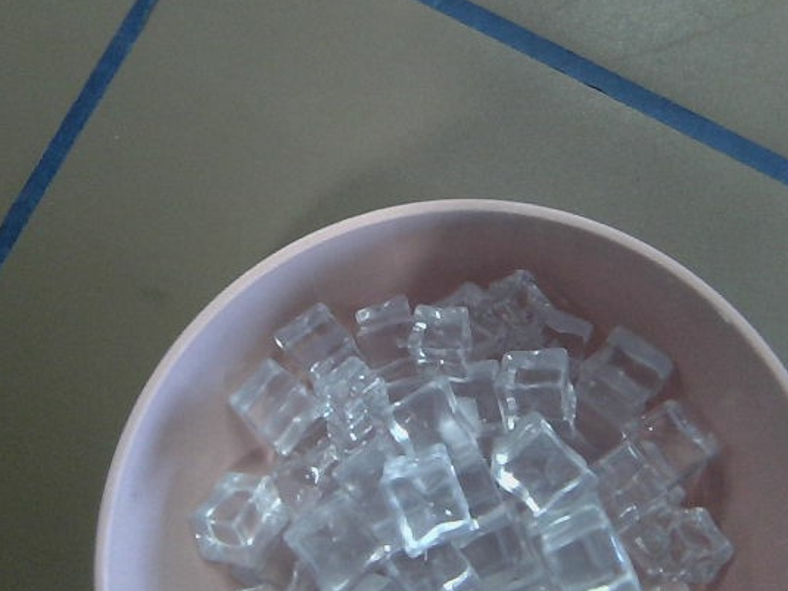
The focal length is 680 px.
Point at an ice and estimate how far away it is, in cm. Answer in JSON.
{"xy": [273, 401], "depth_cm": 23.9}
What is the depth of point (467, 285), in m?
0.240
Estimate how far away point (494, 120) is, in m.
0.293
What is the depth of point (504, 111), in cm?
29.3
